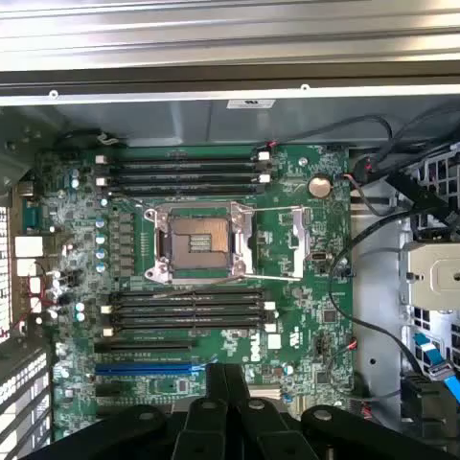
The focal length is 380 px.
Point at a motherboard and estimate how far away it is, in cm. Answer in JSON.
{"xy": [188, 258], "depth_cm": 35.5}
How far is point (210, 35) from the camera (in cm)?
36.7
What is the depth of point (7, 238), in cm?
31.9
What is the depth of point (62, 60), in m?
0.376
